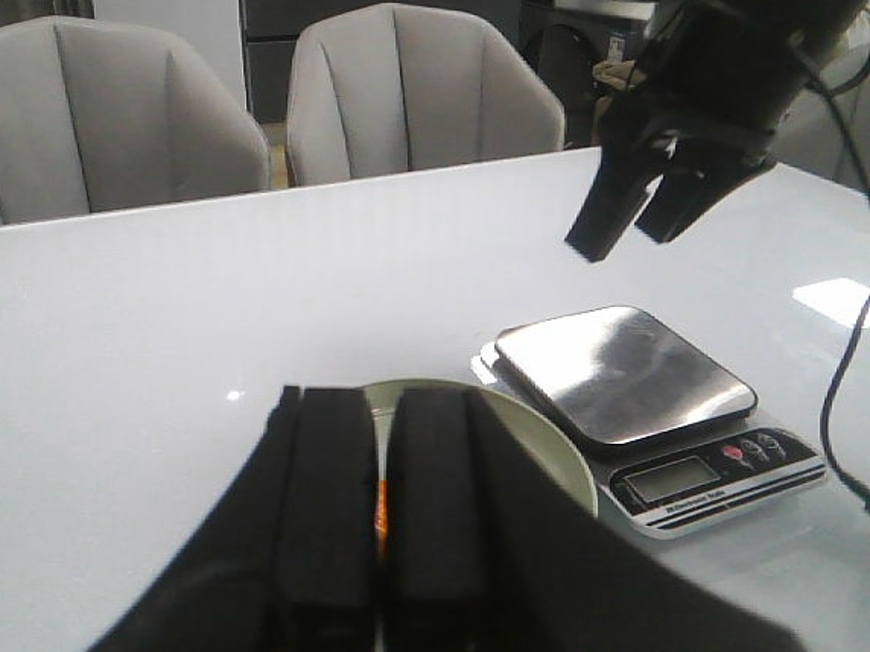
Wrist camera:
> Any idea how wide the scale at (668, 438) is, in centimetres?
19.6
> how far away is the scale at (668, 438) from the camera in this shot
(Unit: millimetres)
472
